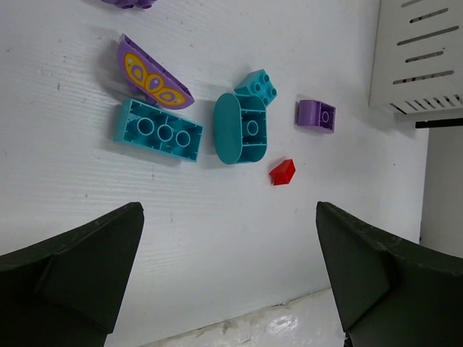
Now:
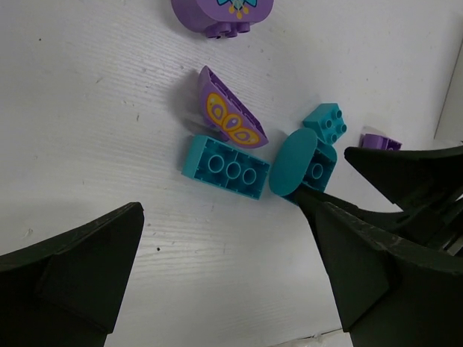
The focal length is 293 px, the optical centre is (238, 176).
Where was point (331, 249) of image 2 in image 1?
on the gripper
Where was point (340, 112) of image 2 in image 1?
[267, 76]
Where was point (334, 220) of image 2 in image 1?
on the gripper
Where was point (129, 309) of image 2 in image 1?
hidden
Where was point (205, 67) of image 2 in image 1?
[122, 34]
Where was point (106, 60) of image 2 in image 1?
[14, 29]
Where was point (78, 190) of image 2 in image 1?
[0, 162]
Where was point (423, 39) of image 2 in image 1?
[341, 14]
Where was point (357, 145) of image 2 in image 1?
[294, 111]
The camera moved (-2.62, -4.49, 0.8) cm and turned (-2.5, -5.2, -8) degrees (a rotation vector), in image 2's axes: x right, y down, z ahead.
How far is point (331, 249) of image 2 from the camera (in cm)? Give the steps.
Same point in image 1: it moves with the camera, so can't triangulate
Estimated depth ~ 12.8 cm
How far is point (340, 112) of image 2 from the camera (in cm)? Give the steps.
Same point in image 1: (267, 76)
Lens distortion: small
Corrected for the turn = (267, 76) rotated by (2.5, 5.2, 8) degrees = (310, 67)
Parallax in y = 67 - 112 = -45 px
Pixels from centre = 67 - 176 = -109 px
Depth = (focal length * move down - pixels from centre * move ahead) / parallax = (293 * (-4.49) - (-109) * 0.8) / (-45) = (-1315.57 - (-87.2)) / (-45) = -1228.37 / (-45) = 27.3 cm
